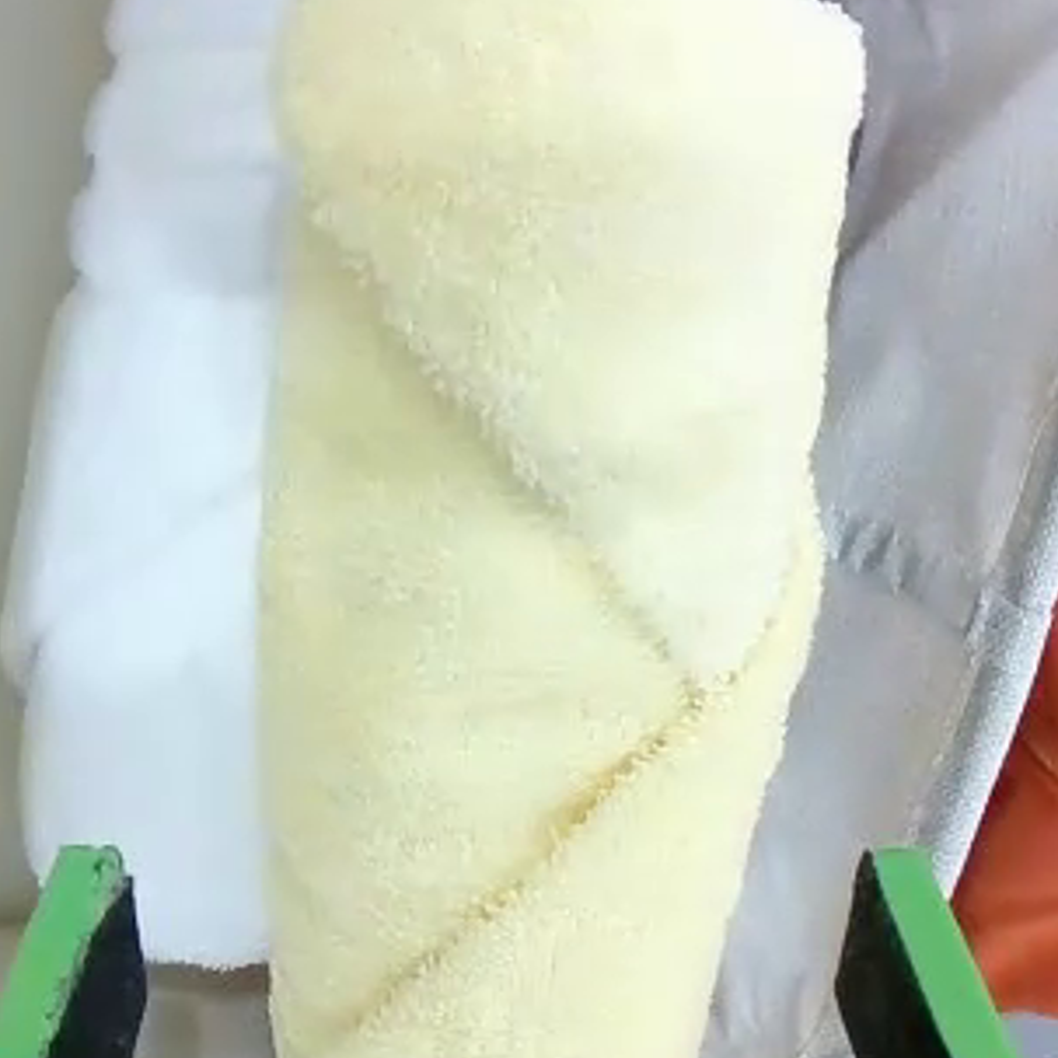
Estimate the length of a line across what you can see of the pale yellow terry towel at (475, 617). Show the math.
Real span ≈ 7.5 cm
Opposite edges: (264, 600), (804, 645)
Span in pixels = √((804 − 264)² + (645 − 600)²) = 542 px
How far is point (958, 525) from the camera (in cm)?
25.0
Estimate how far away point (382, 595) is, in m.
0.16
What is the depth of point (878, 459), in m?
0.26
